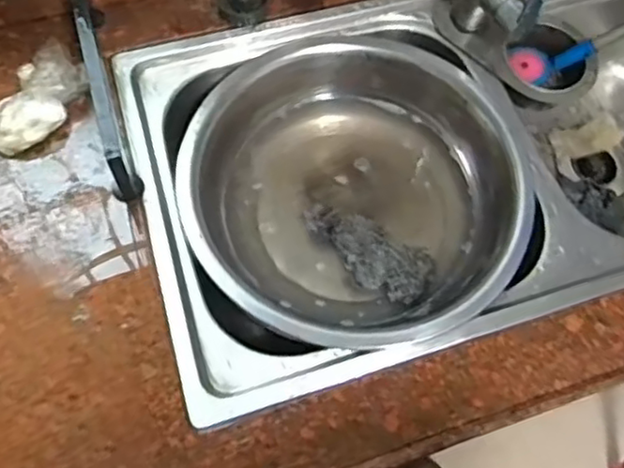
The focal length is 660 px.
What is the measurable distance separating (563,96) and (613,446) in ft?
2.683

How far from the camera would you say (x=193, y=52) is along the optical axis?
2.500ft

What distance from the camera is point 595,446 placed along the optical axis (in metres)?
1.303

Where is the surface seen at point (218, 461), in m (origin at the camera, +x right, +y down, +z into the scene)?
(-0.080, 0.192, 0.590)

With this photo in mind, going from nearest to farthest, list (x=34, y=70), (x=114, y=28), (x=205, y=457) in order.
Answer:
(x=205, y=457) → (x=34, y=70) → (x=114, y=28)

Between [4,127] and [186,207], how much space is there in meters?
0.208

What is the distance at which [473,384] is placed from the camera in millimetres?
622

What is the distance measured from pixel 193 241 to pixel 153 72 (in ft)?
0.720

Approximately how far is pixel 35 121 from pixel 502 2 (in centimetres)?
53.3

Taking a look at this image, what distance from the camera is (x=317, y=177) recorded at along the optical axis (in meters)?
0.801

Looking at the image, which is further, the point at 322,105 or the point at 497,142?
the point at 322,105

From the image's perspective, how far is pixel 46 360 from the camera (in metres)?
0.614

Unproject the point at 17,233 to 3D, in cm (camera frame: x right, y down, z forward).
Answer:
(-29.2, -0.3, 65.6)

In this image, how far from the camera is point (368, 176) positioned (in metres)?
0.807

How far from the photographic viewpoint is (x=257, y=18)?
77.0cm

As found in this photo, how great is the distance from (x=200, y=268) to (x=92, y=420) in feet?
0.538

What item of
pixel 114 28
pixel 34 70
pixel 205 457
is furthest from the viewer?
pixel 114 28

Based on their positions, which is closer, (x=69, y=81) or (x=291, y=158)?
(x=69, y=81)

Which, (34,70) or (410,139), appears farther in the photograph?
(410,139)

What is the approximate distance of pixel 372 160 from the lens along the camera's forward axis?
0.813 metres

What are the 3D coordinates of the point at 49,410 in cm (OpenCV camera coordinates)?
(-22.8, 15.0, 59.5)

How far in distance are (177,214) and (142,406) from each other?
0.192 metres

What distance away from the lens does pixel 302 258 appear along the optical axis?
76.1 centimetres
